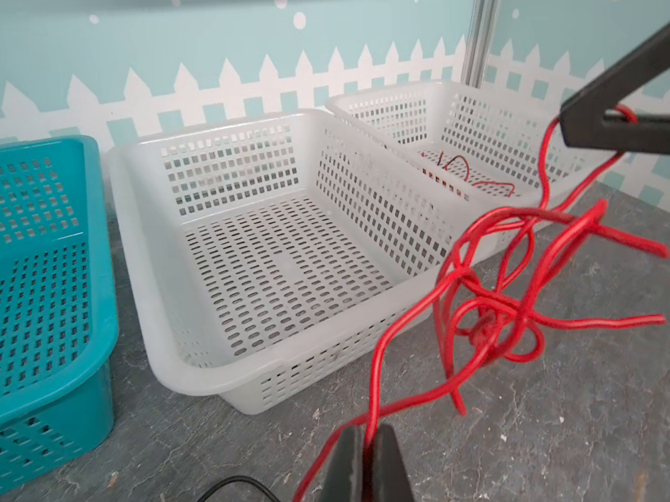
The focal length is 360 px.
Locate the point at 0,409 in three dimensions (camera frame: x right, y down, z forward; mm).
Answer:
(-158, 70, 186)

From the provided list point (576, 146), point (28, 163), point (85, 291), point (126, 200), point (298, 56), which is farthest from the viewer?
point (298, 56)

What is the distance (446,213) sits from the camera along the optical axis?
326 mm

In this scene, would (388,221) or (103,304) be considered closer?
(103,304)

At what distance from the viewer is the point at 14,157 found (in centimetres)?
41.2

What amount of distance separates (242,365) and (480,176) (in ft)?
1.631

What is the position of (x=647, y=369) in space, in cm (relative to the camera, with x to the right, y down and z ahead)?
(28.4, 10.0, 30.5)

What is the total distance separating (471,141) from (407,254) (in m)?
0.324

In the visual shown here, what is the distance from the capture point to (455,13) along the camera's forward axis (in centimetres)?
67.0

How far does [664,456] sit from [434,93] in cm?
56.0

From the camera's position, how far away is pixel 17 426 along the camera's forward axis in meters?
0.210

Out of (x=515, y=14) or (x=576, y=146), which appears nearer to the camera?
(x=576, y=146)

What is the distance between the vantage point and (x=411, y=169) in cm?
36.3

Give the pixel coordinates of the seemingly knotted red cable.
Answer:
(515, 317)

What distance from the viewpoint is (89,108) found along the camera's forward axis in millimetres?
465

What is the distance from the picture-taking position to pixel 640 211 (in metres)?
0.495

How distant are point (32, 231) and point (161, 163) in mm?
162

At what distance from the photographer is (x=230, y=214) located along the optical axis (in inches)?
19.12
